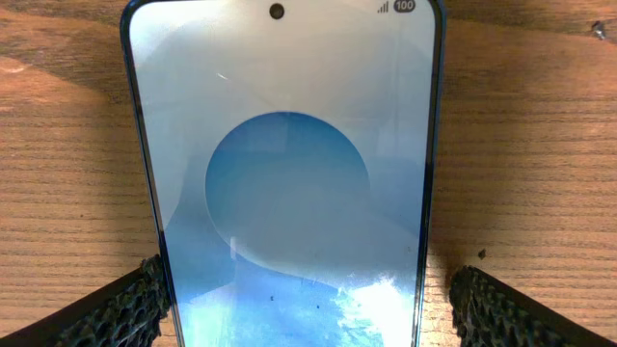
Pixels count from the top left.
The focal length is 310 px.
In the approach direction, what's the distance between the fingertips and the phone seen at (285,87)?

about 7 millimeters

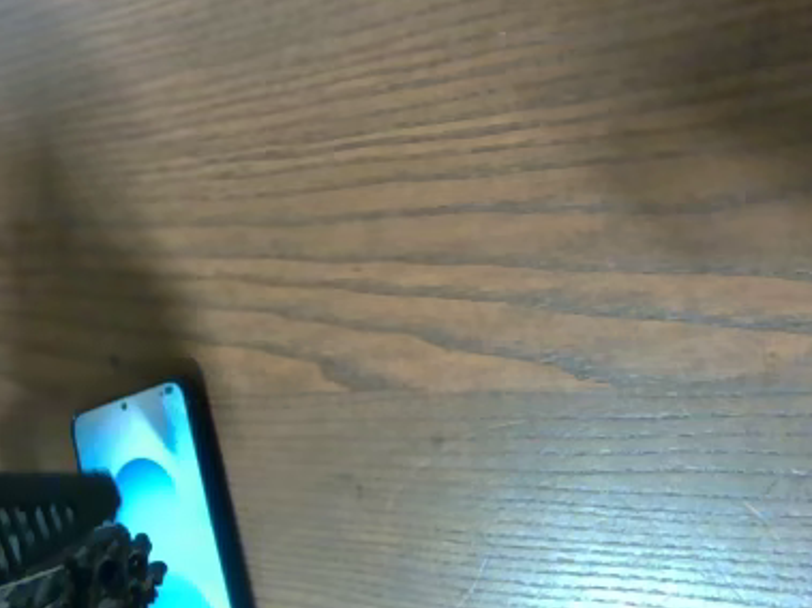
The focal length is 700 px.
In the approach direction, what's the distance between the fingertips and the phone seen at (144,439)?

about 165 millimeters

